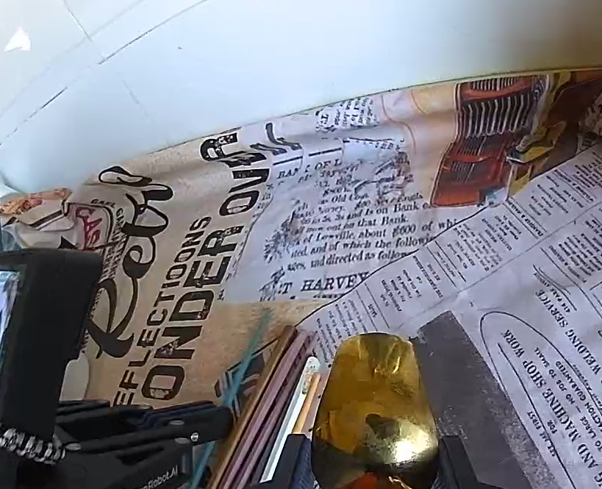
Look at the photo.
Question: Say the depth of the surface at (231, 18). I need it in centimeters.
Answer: around 33.5 centimeters

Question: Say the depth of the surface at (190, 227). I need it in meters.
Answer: around 0.426 meters

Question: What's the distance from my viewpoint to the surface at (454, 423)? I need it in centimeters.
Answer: around 19.3 centimeters

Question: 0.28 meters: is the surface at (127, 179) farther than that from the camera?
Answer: yes

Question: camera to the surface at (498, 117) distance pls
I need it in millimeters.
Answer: around 322 millimeters

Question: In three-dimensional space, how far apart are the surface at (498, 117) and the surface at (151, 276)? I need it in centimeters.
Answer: around 32.6 centimeters

